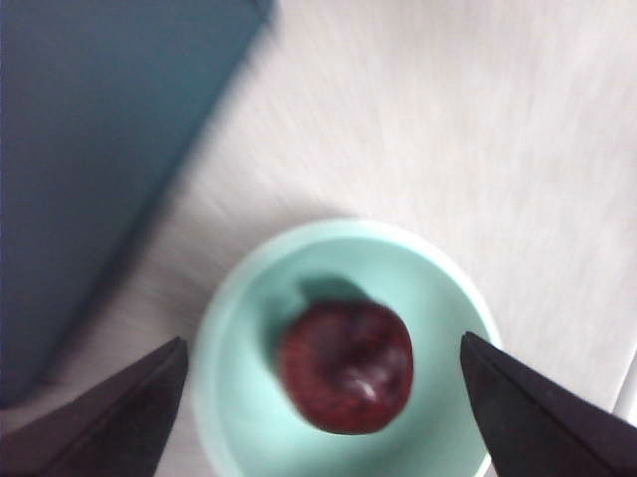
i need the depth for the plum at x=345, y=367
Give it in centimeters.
That's 17.8cm.
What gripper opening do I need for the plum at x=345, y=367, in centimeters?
I'd put it at 5.8cm.
